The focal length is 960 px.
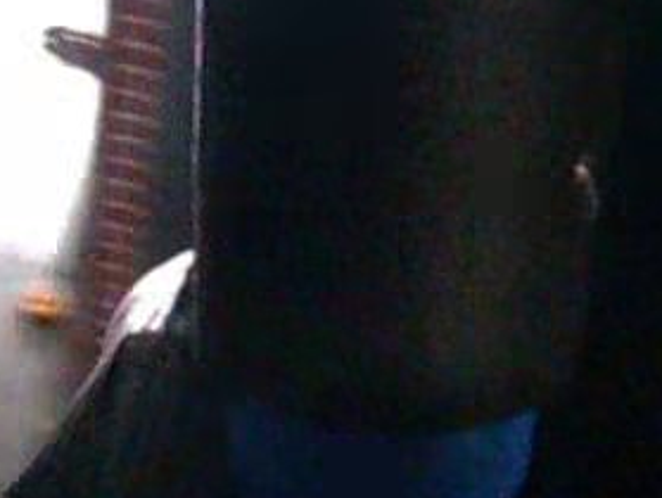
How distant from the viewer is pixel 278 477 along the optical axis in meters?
0.063

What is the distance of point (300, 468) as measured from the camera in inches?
2.46

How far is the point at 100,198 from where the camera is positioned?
30.14 inches

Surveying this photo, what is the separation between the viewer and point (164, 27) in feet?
2.267
